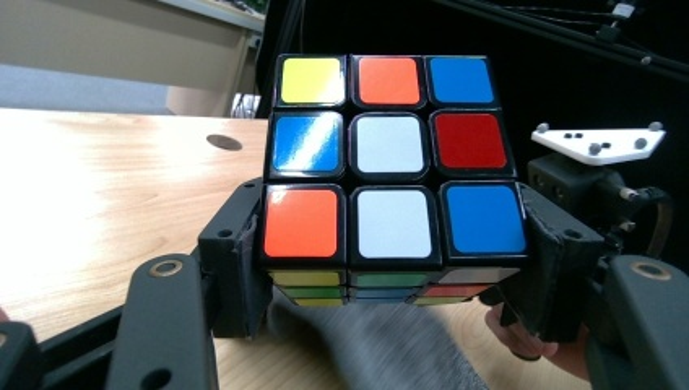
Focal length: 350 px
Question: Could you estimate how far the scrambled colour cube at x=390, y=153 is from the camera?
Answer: About 8.9 cm.

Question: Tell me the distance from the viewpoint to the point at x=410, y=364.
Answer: About 24.2 cm.

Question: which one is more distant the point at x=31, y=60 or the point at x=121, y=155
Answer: The point at x=31, y=60.

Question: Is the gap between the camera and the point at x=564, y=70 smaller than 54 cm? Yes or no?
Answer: No.

